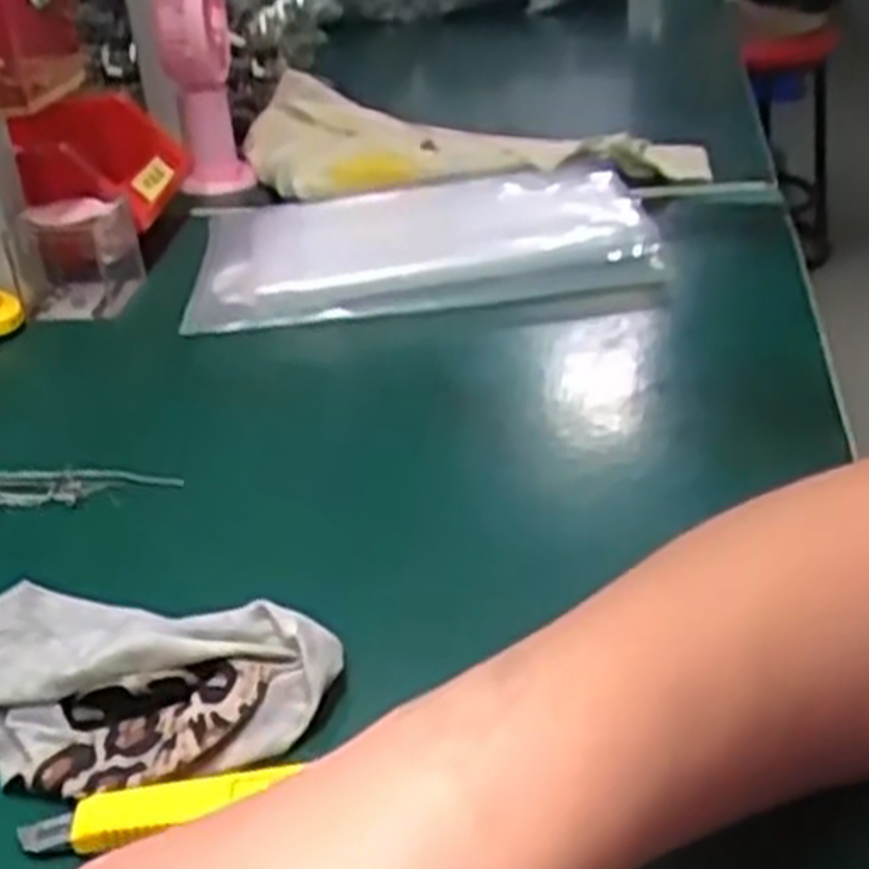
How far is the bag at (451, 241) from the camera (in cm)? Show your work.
Edges: (190, 294), (660, 235)
Real size ≈ 28.1 cm
Apparent size = √((660 − 190)² + (294 − 235)²) = 474 px
Focal length ≈ 1190 px
Depth = focal length × real size ÷ apparent size = 1190 × 28.1 ÷ 474 = 70.5 cm
